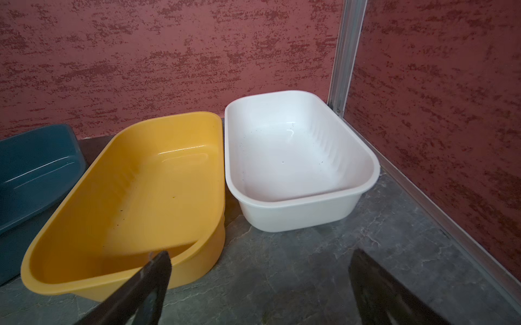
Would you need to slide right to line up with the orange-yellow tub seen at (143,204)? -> nope
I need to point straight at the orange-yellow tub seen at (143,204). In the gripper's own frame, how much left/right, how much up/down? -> left: 15.5 centimeters, down: 8.2 centimeters
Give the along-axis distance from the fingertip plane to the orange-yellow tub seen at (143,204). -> 13.9 centimeters
